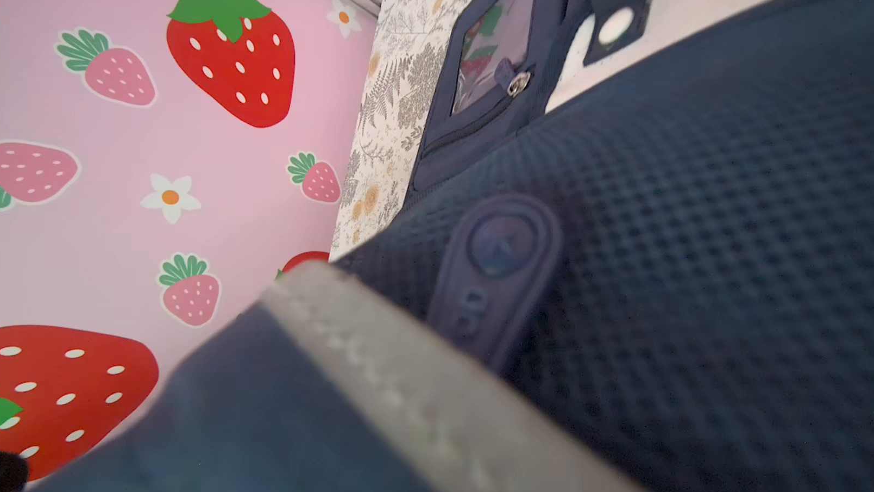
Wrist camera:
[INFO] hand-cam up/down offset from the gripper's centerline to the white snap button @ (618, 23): Up: 9.3 centimeters.
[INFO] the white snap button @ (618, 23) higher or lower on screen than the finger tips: Higher.
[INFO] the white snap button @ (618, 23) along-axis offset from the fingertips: 9.9 centimeters.
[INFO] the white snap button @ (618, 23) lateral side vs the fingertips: Right.
